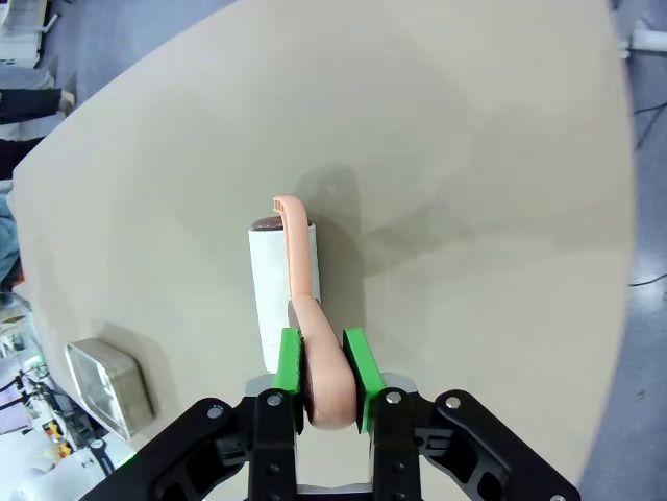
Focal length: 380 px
Could you estimate how far pixel <262, 283> is from the camera? Answer in inches. Answer in a sentence. Answer: That's 9.1 inches.
Which sits further from the lens, pixel <430, 182> or pixel <68, 305>? Answer in a sentence. Answer: Pixel <68, 305> sits farther back.
how far away is pixel <492, 247> from the camera in this shot
Answer in inches. Tell me briefly. Answer: About 8.3 inches.
